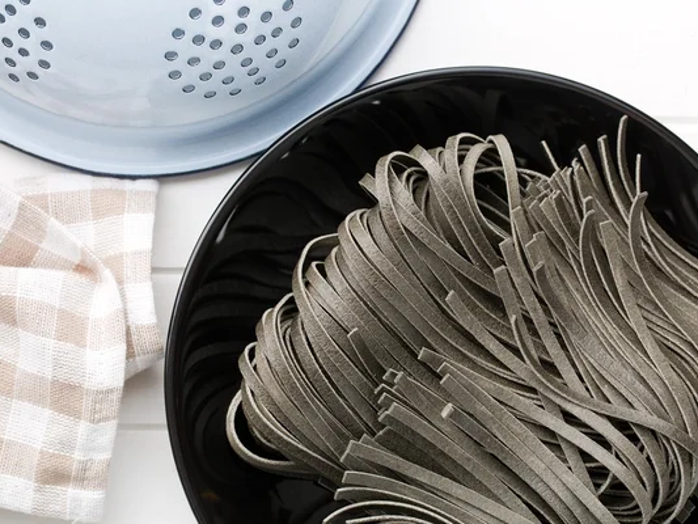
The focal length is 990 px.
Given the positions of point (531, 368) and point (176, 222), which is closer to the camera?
point (531, 368)

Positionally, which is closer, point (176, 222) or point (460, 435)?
point (460, 435)

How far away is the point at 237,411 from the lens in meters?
0.61

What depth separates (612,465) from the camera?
1.72 feet

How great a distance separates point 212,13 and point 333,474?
0.27 meters

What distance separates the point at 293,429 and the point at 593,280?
0.19 meters

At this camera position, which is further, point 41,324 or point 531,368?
point 41,324

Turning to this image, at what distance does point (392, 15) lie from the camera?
2.20ft

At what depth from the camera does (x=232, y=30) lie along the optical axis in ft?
1.88

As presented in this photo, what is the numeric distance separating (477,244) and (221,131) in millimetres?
203

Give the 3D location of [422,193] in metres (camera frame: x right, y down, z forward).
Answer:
(0.04, -0.04, 0.58)

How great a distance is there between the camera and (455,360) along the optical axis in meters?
0.55

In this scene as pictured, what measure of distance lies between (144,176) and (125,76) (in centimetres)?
10

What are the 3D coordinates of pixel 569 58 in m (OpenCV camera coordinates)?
(0.15, -0.14, 0.69)

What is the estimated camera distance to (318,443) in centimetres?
56

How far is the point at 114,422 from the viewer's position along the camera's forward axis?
0.65 metres

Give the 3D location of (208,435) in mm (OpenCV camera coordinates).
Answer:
(-86, 107, 608)

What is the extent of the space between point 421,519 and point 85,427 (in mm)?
237

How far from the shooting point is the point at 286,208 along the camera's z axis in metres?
0.62

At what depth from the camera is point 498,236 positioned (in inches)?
22.2

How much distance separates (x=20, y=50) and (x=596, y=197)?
346 mm
